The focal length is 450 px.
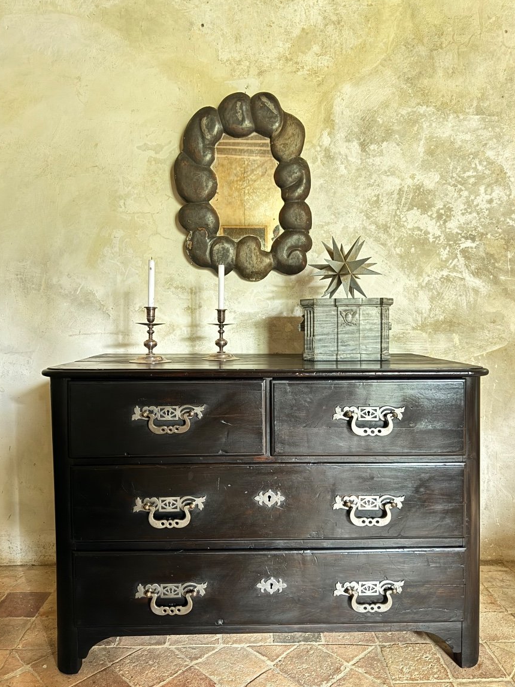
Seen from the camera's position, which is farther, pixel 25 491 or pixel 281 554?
pixel 25 491

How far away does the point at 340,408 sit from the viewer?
63.2 inches

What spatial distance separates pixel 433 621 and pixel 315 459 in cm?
73

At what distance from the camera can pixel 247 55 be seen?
2.36m

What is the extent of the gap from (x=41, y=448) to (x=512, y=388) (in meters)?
2.54

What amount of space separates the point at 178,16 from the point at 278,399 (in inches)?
82.7

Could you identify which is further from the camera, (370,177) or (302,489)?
(370,177)

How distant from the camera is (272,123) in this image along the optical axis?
91.0 inches

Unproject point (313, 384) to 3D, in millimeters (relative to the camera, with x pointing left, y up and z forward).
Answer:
(-199, -145, 1600)

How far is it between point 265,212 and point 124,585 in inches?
70.3

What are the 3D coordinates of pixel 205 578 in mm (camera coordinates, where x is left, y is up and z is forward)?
(186, -845, 1612)

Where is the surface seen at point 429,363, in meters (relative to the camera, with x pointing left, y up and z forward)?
(-0.67, -0.08, 1.75)

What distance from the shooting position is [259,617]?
63.5 inches

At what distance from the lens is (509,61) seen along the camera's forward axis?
2.39 meters

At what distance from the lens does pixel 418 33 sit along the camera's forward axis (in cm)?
238

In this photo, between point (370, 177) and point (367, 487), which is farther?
point (370, 177)

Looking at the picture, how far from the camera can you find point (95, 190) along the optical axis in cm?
236

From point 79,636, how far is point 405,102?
284 cm

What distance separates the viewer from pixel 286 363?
183cm

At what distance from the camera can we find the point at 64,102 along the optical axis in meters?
2.35

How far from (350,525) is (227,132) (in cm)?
195
